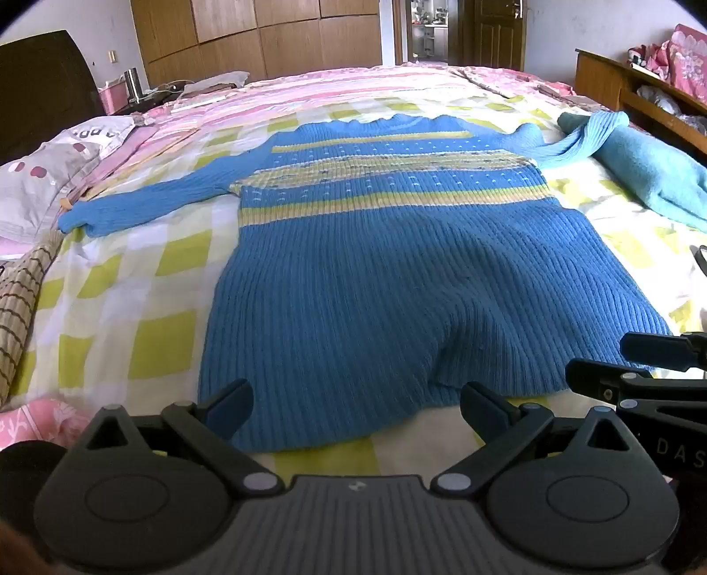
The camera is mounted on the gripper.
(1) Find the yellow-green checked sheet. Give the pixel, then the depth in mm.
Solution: [146, 310], 241 millimeters
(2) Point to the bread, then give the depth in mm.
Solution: Not found
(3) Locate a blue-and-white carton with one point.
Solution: Not in frame
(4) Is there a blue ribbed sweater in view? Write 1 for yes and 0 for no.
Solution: 1
